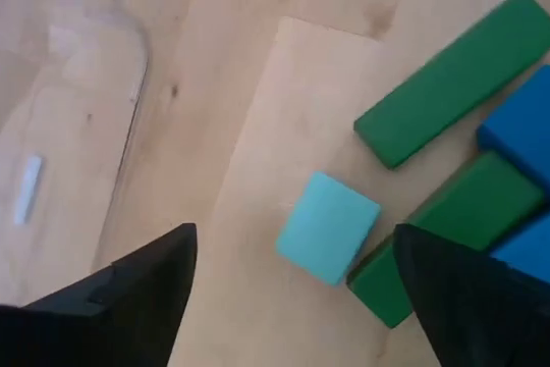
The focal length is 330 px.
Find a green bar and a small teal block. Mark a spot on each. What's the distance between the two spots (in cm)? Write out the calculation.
Green bar: pixel (460, 82), depth ≈ 12.2 cm
Small teal block: pixel (328, 226), depth ≈ 12.9 cm
Offset in the image plane ≈ 7.3 cm
Depth offset = 12.9 - 12.2 = 0.7 cm
Total distance = √(offset in the image plane² + depth offset²) = √(7.3² + 0.7²) = 7.3 cm
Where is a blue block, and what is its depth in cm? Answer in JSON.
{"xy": [547, 122], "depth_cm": 11.1}
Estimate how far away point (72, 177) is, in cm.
17.6
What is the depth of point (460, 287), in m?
0.077
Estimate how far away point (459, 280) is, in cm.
7.7
